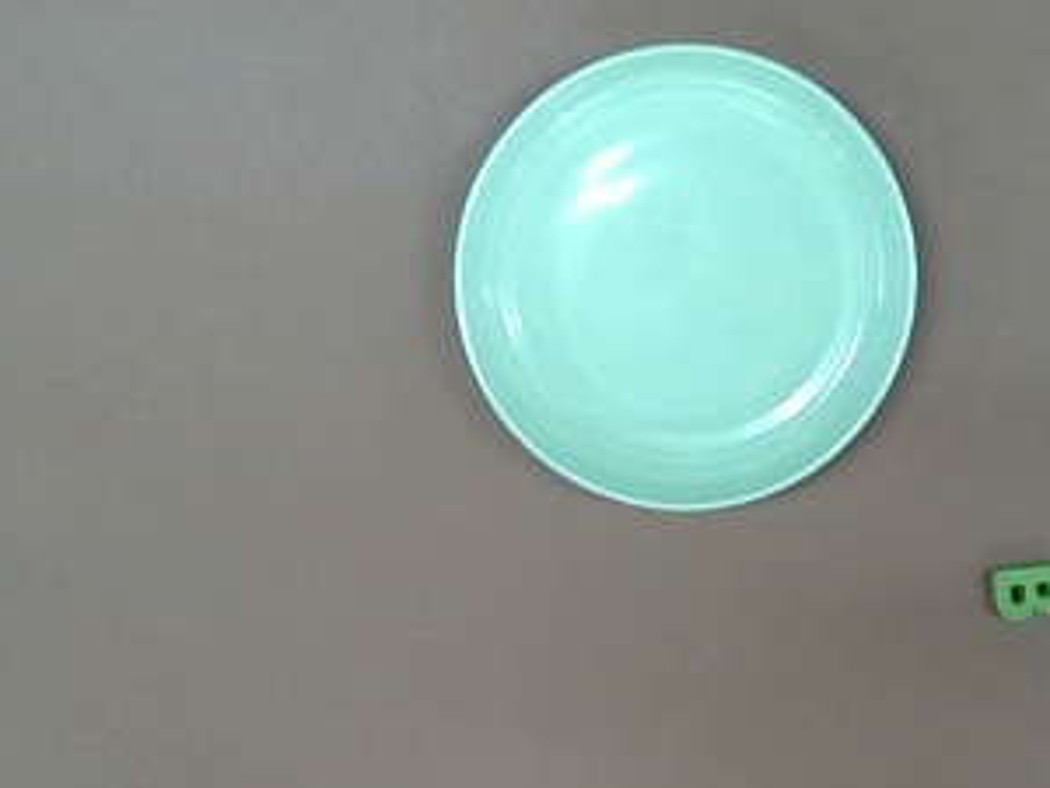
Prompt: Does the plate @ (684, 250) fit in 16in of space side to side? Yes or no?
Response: Yes

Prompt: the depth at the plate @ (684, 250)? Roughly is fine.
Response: Around 60cm

